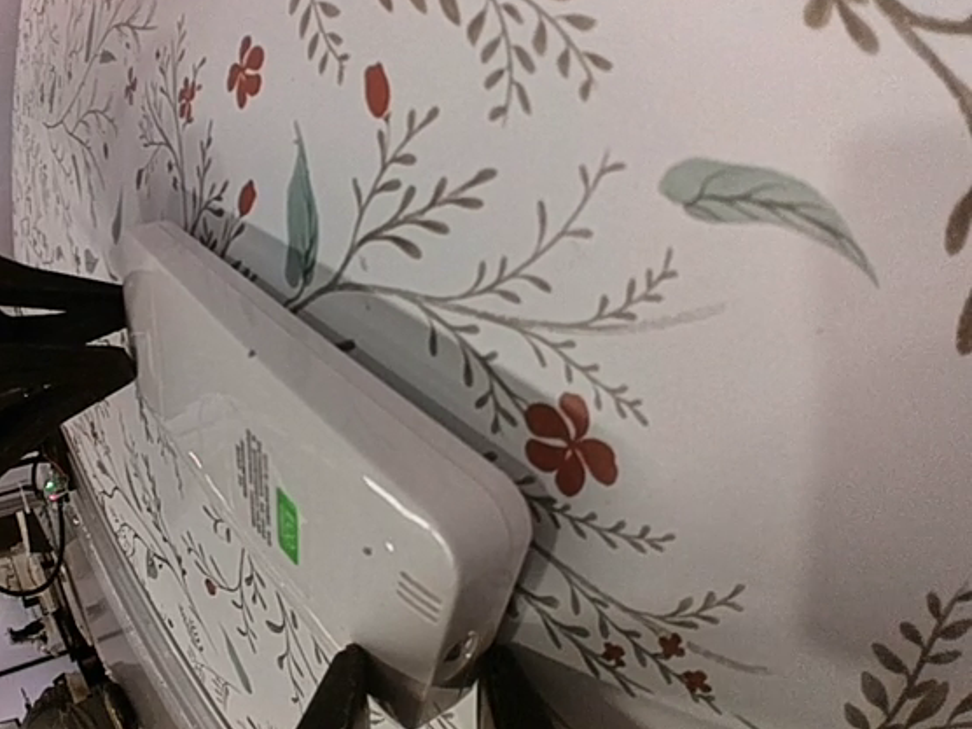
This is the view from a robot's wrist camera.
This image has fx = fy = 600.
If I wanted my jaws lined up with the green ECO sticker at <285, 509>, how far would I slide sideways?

left: 0.023 m

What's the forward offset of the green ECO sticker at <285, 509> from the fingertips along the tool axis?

0.017 m

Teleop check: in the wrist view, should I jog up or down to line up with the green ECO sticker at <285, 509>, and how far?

up: 0.023 m

